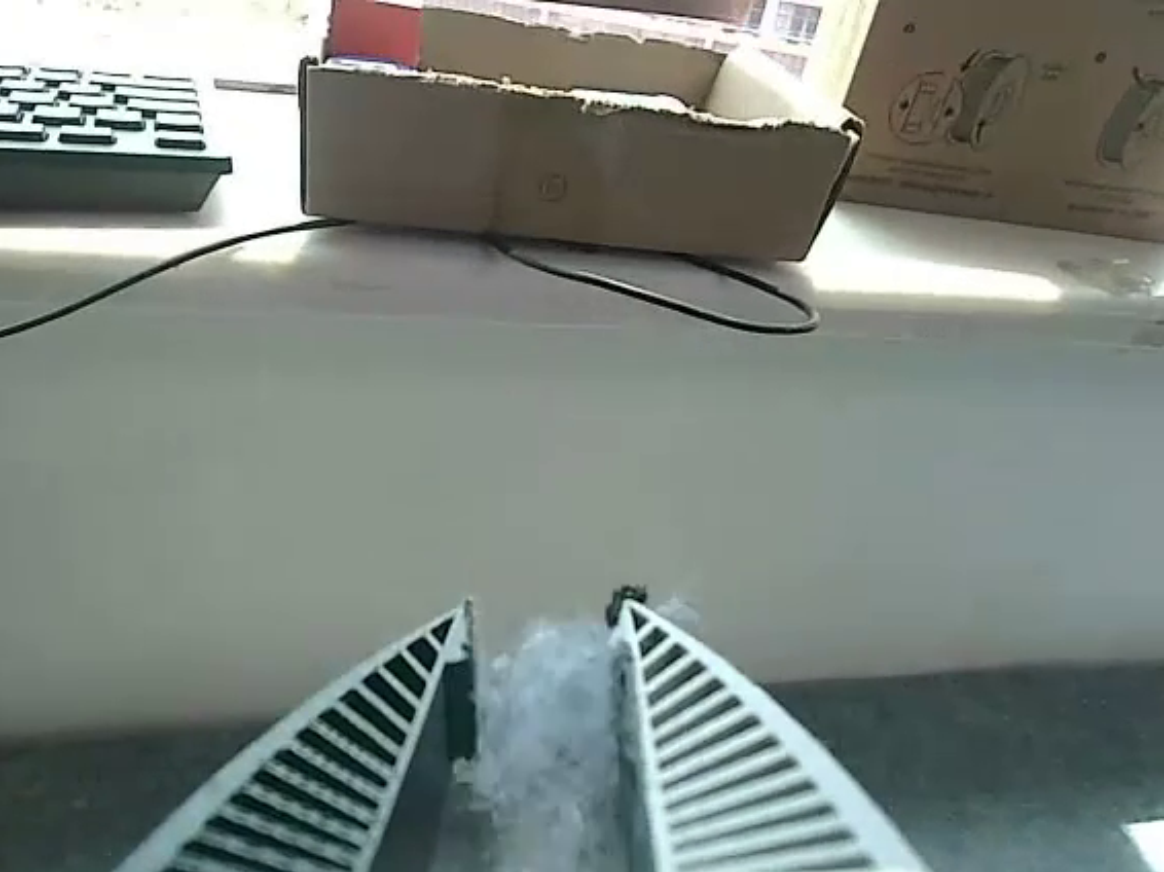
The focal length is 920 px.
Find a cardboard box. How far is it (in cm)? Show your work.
Pixel: (626, 134)
Edges: (300, 102), (853, 156)
Apparent size = √((853 - 300)² + (156 - 102)²) = 556 px
Actual size ≈ 18.5 cm
Distance = focal length · actual size / apparent size = 920 · 18.5 / 556 = 30.6 cm
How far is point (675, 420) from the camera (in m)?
0.411
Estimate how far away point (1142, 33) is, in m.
0.377
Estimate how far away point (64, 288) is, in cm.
29.7
